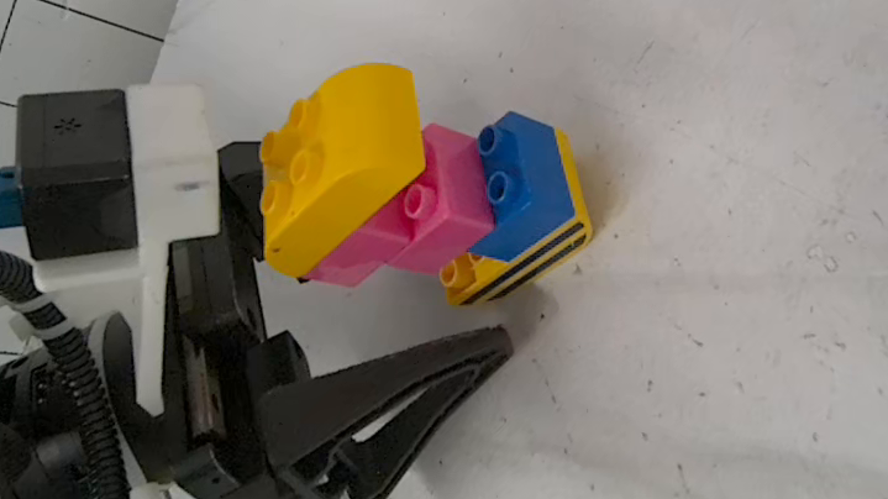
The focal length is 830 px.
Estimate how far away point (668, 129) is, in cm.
26.0
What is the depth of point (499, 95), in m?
0.325
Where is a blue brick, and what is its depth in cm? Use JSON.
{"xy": [531, 195], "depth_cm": 24.7}
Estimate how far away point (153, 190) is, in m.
0.211
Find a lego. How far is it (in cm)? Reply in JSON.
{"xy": [342, 155], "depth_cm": 22.3}
